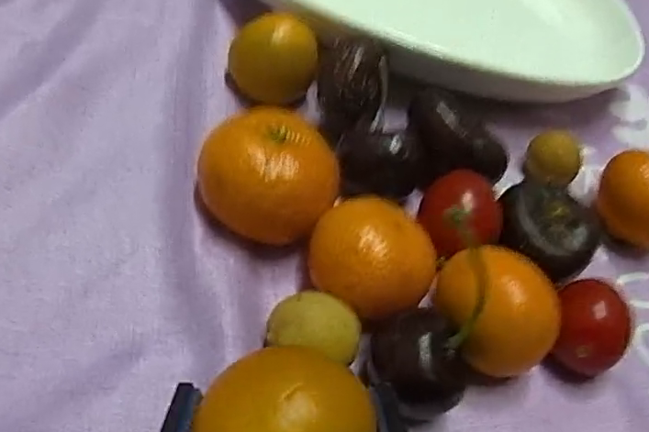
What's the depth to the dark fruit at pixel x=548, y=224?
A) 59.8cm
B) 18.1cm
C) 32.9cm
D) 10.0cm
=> B
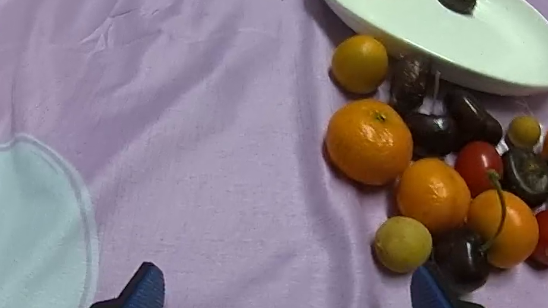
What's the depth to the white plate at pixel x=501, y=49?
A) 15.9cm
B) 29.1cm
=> B
